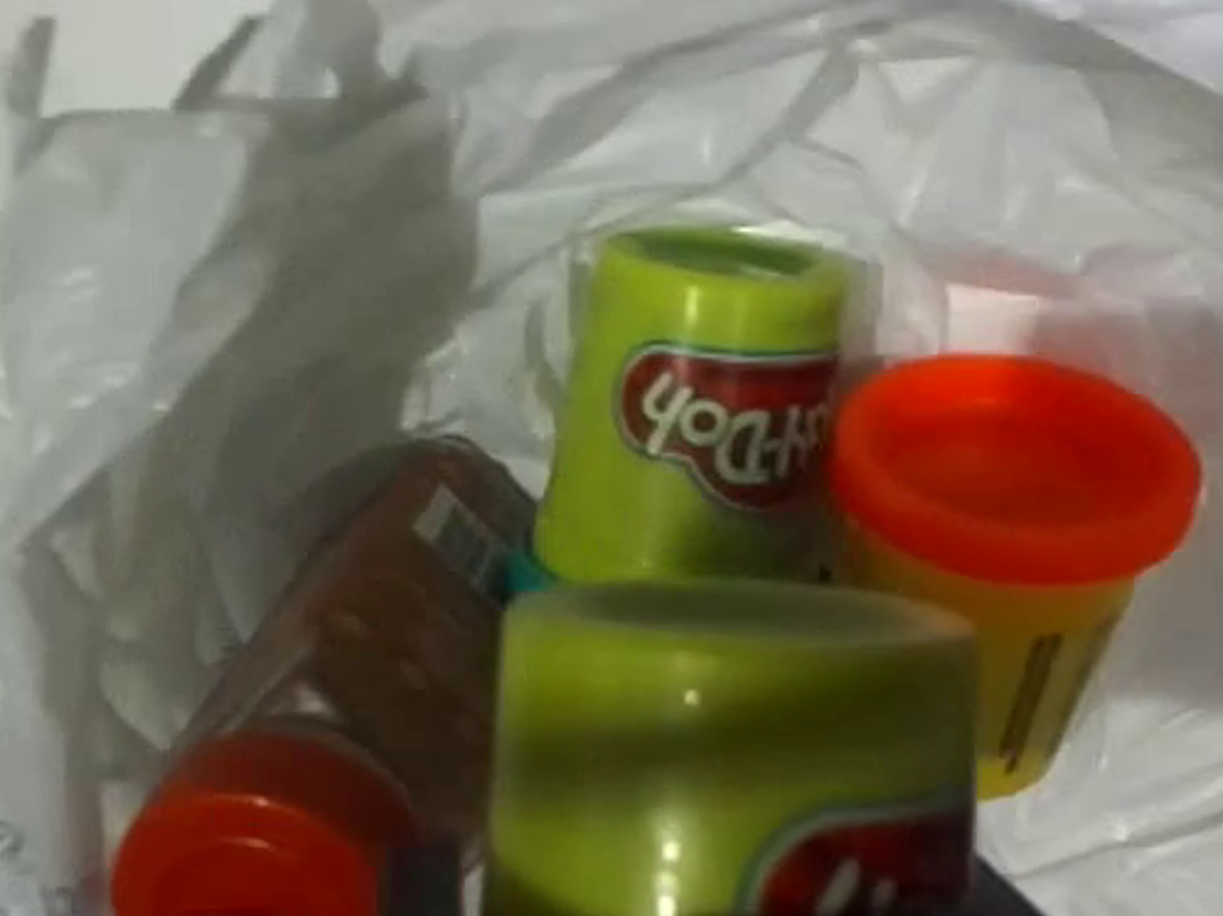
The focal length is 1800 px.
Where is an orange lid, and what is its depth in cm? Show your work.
Position in the image: (1015, 469)
Edge pixels: (832, 450), (1196, 491)
Size in pixels = √((1196 − 832)² + (491 − 450)²) = 366 px
True size ≈ 4.9 cm
Depth = focal length × true size ÷ size in pixels = 1800 × 4.9 ÷ 366 = 24.1 cm
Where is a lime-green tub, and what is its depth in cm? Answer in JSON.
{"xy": [719, 752], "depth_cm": 13.5}
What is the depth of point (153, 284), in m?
0.218
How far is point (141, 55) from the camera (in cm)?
30.0
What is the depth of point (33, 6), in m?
0.301
